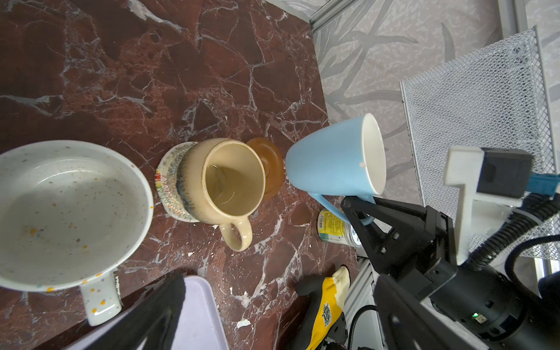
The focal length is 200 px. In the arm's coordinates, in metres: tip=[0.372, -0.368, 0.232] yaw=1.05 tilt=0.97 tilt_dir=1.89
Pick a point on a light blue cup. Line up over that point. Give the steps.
Light blue cup: at (335, 162)
Where the gripper would land: (154, 245)
Error right in the picture ≈ 0.110 m
Error up in the picture ≈ 0.083 m
Picture right, in the arm's axes = (cos(yaw), sin(yaw)) = (cos(1.05), sin(1.05)) = (0.498, 0.867)
Picture up, in the arm's axes = (-sin(yaw), cos(yaw)) = (-0.867, 0.498)
Move = error right * picture right + error up * picture up = 0.110 * (0.498, 0.867) + 0.083 * (-0.867, 0.498) = (-0.017, 0.137) m
New position = tip + move = (0.372, -0.368) + (-0.017, 0.137) = (0.355, -0.231) m
Length of the move = sqrt((-0.017)^2 + 0.137^2) = 0.138 m
Lined up before moving (within 0.02 m)? 0.138 >= 0.02, so no
